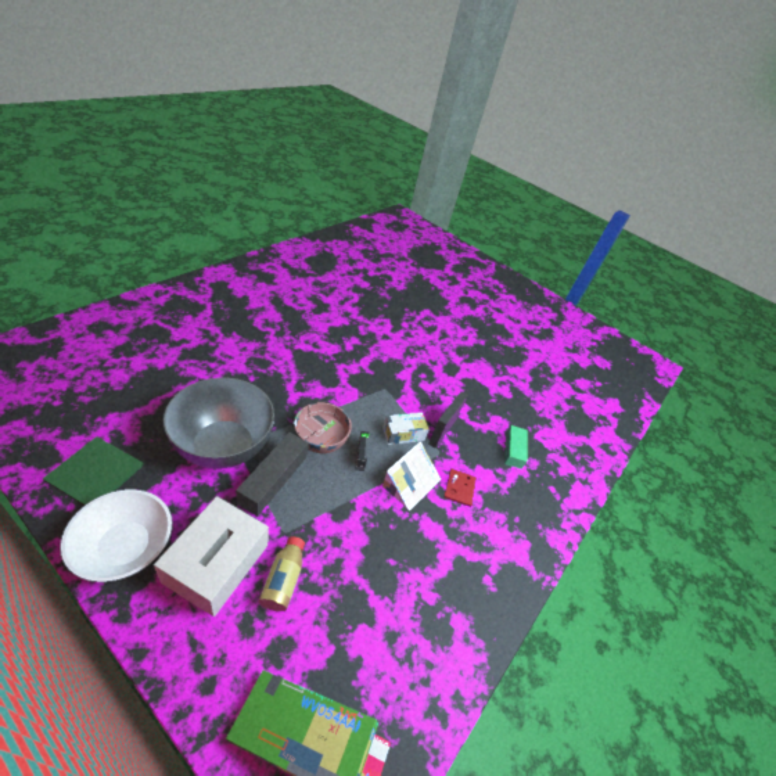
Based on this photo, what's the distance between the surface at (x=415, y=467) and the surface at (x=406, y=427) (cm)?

10

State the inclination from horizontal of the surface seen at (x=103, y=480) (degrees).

0

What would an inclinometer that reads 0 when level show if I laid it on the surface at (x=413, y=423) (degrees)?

2

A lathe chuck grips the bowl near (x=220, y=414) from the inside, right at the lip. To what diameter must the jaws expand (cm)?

19

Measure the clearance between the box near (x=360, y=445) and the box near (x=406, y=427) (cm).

5

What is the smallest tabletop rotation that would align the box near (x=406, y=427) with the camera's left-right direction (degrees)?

16

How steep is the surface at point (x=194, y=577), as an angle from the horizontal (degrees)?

0

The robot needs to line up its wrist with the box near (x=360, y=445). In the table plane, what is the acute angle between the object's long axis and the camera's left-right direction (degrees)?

88

